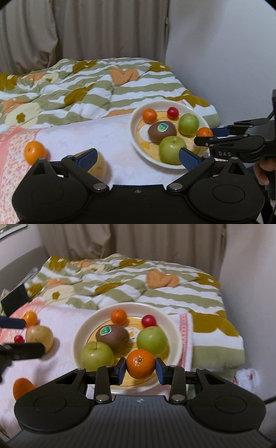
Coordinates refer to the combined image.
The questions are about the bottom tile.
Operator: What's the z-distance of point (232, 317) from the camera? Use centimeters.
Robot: Its depth is about 73.8 centimeters.
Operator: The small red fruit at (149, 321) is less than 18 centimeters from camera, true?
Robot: nope
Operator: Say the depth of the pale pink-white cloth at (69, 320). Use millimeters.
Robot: Roughly 310 millimeters.
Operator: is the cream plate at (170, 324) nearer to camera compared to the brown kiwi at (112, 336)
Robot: nope
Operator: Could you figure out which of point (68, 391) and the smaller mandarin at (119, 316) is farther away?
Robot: That would be the smaller mandarin at (119, 316).
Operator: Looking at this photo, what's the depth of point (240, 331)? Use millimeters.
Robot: Roughly 621 millimeters from the viewpoint.
